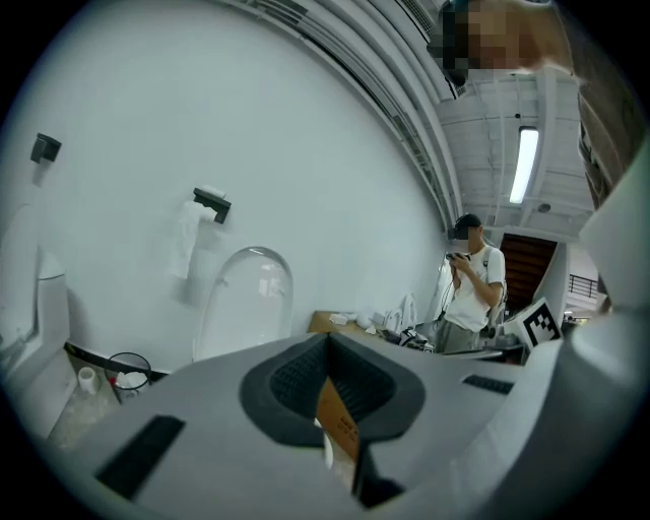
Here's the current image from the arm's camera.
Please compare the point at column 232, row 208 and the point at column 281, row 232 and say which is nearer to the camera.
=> point at column 232, row 208
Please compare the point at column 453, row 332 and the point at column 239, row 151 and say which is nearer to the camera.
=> point at column 239, row 151
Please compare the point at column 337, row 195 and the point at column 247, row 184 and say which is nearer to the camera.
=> point at column 247, row 184
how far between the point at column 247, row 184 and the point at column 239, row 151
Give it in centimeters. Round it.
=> 18
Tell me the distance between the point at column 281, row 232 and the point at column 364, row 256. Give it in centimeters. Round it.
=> 76
